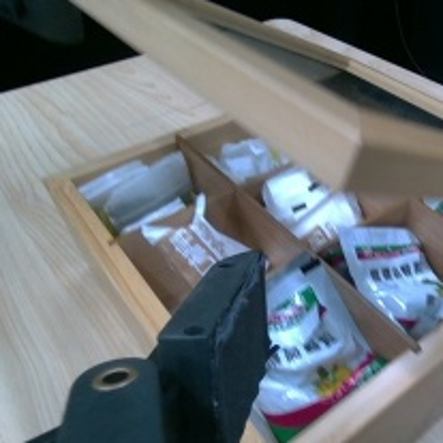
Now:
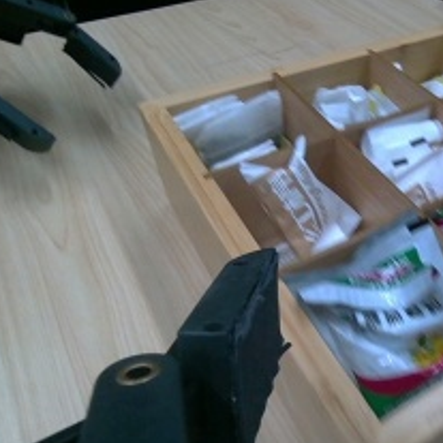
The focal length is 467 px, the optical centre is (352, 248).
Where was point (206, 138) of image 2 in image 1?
[114, 203]
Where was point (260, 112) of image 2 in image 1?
[166, 173]
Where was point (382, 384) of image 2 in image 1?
[287, 417]
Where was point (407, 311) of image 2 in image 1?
[305, 346]
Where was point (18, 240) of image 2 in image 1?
out of view
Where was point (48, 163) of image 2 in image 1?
out of view
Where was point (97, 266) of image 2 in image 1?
[15, 340]
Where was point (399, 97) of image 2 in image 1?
hidden
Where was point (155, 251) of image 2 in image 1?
[75, 317]
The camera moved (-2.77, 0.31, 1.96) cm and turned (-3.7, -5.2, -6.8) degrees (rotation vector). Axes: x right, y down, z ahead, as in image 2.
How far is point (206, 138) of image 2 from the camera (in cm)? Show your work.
Match in image 1: (114, 203)
Lens distortion: small
Without the rotation = (114, 203) rotated by (3.7, 5.2, 6.8) degrees = (171, 150)
Shift in x = 171 - 206 = -35 px
Pixels from centre = 171 - 352 = -181 px
Depth = (focal length * move right - pixels from centre * move ahead) / shift = (467 * (-2.77) - (-181) * 1.96) / (-35) = (-1293.59 - (-354.76)) / (-35) = -938.83 / (-35) = 26.8 cm
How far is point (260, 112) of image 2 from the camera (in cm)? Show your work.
Match in image 1: (166, 173)
Lens distortion: small
Without the rotation = (166, 173) rotated by (3.7, 5.2, 6.8) degrees = (223, 126)
Shift in x = 223 - 260 = -37 px
Pixels from centre = 223 - 352 = -129 px
Depth = (focal length * move right - pixels from centre * move ahead) / shift = (467 * (-2.77) - (-129) * 1.96) / (-37) = (-1293.59 - (-252.84)) / (-37) = -1040.75 / (-37) = 28.1 cm
